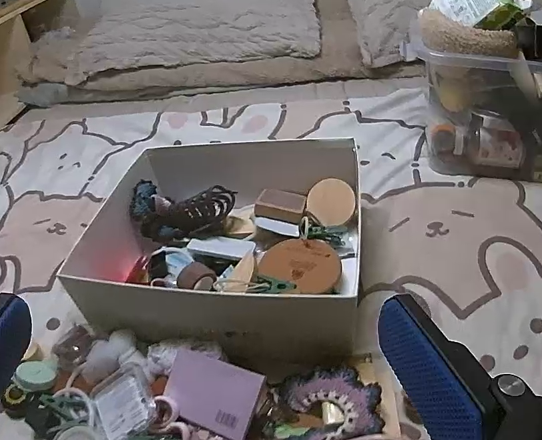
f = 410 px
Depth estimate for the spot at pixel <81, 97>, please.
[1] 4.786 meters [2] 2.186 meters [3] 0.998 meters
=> 3
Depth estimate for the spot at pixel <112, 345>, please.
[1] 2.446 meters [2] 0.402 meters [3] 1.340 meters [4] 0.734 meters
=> 2
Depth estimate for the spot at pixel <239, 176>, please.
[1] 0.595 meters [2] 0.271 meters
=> 1
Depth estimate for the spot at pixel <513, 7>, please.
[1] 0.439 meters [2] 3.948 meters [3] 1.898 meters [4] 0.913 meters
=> 1
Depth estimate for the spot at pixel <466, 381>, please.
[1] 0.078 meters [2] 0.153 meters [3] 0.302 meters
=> 1
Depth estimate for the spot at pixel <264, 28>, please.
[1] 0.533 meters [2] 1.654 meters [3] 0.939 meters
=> 3
